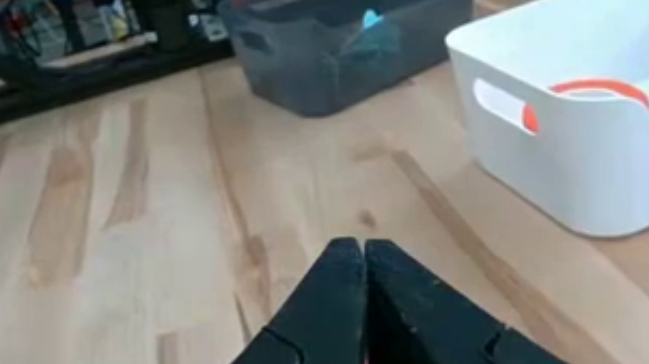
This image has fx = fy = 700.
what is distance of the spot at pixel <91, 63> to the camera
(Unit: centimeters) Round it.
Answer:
75
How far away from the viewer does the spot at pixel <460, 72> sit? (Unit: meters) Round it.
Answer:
0.40
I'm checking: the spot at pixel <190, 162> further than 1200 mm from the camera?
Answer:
No
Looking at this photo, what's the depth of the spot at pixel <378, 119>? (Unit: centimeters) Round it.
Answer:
52
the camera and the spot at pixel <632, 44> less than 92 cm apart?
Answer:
Yes
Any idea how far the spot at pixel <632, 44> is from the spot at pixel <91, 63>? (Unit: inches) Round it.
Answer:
21
